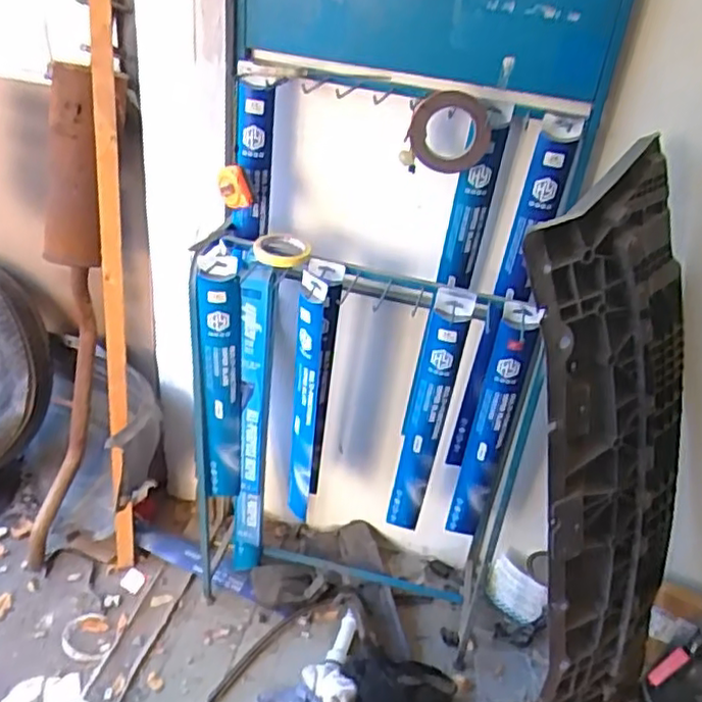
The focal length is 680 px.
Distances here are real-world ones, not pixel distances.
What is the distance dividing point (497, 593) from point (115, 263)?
1.120 meters

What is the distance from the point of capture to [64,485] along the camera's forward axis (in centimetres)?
166.3

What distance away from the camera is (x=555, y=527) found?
116.2 centimetres

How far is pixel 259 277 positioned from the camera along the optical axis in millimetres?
1118

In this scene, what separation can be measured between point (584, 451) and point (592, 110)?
545mm

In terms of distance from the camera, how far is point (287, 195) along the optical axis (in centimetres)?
128.4

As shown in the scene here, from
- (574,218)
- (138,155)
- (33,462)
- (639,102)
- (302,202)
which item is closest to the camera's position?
(574,218)

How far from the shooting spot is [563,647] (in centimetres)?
127.7

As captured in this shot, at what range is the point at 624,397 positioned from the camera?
1129 mm

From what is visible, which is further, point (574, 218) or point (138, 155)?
point (138, 155)

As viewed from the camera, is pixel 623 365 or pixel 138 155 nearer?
pixel 623 365

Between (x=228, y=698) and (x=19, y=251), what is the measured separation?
42.75 inches

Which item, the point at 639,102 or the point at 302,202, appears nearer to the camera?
the point at 639,102

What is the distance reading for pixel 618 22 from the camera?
1.060 metres

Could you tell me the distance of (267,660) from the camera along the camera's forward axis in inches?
56.35

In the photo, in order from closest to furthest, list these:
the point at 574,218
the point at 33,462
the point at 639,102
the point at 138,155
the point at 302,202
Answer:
the point at 574,218, the point at 639,102, the point at 302,202, the point at 138,155, the point at 33,462

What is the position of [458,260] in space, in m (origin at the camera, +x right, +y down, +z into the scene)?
(0.194, -0.162, 1.228)

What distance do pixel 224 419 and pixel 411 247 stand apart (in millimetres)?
474

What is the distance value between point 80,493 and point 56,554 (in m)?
0.145

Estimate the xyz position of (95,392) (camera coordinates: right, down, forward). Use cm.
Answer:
(-63.5, 10.3, 169.8)

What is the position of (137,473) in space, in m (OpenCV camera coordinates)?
(-0.442, 0.254, 1.413)

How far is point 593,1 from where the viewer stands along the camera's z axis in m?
1.022

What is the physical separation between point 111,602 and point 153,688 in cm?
24.2
